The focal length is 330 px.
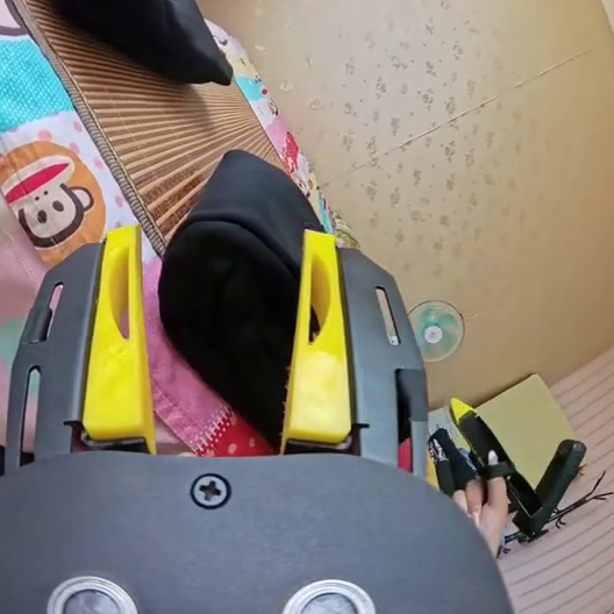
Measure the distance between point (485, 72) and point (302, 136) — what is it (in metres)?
1.139

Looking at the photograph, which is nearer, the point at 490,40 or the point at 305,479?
the point at 305,479

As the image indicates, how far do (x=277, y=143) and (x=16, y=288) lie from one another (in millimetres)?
1169

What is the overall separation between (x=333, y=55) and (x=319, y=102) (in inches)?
10.76

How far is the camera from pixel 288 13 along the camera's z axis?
4.139ft

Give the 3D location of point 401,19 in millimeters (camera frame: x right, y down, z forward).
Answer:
(605, -1434, 1286)

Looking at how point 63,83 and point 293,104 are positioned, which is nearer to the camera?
point 63,83

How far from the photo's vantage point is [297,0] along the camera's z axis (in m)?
1.223

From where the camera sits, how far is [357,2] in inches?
48.75

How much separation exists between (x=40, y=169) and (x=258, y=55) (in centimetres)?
174.3

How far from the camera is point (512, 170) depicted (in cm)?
172.0

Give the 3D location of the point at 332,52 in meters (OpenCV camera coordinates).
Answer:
(0.202, -1.286, 1.392)

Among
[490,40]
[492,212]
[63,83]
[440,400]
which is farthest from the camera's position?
[440,400]

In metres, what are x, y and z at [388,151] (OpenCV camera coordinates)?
(0.488, -0.824, 1.689)

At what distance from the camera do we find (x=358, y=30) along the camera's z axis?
1.326 meters

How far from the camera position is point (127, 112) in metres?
0.235

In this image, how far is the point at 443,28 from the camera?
130.6 cm

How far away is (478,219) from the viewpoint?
1.888 m

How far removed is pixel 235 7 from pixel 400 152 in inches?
47.63

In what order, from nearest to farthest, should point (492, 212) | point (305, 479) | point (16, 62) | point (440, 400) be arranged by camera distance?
point (305, 479) → point (16, 62) → point (492, 212) → point (440, 400)

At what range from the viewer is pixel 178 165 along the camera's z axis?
307mm

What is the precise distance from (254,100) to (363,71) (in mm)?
760
